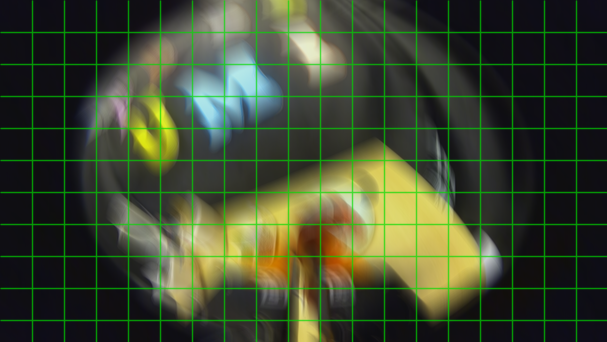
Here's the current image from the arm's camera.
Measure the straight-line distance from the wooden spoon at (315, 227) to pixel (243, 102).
59.6 cm

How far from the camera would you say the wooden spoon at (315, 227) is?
8.5 cm

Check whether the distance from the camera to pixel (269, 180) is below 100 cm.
yes

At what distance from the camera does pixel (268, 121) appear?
54.7 cm

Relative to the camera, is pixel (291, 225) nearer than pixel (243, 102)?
yes

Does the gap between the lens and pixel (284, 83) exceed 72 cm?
no

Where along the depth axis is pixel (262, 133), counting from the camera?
56.5 cm

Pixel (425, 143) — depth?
50.7 cm

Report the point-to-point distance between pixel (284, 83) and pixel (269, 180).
46.8 cm

